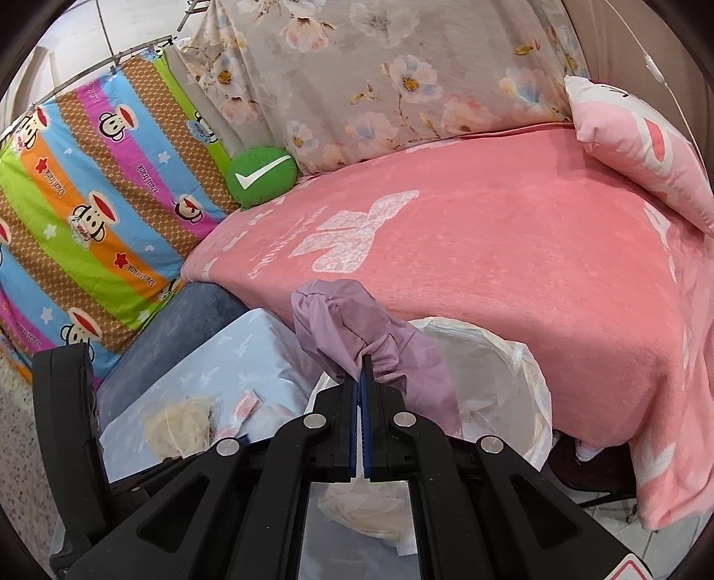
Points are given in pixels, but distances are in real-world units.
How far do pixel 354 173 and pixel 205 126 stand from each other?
0.837 meters

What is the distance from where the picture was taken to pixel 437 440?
6.9cm

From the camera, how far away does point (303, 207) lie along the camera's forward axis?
2.681 feet

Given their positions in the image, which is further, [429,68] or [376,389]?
[429,68]

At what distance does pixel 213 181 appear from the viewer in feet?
3.628

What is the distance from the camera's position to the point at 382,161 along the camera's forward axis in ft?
2.806

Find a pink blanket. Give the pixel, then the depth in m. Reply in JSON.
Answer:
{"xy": [513, 268], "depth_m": 0.292}

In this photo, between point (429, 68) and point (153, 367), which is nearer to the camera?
point (429, 68)

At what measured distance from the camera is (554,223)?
0.304m

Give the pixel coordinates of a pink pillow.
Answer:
(637, 147)

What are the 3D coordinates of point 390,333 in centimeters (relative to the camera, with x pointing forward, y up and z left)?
(13.4, -1.6, -1.5)

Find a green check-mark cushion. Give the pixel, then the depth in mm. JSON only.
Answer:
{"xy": [260, 179], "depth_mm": 1140}

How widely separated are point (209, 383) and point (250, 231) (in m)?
0.612

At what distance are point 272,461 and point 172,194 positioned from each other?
128.3cm

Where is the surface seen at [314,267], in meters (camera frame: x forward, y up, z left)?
(0.487, 0.058, 0.079)

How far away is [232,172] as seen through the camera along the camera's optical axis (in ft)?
3.726

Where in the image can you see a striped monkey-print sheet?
[89,200]

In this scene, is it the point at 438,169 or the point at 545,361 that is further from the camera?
the point at 438,169

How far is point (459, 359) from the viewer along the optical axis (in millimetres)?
332

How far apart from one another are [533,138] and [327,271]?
0.630m

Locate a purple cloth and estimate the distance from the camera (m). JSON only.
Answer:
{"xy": [357, 329], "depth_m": 0.130}

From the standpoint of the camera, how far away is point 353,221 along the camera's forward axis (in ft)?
1.878
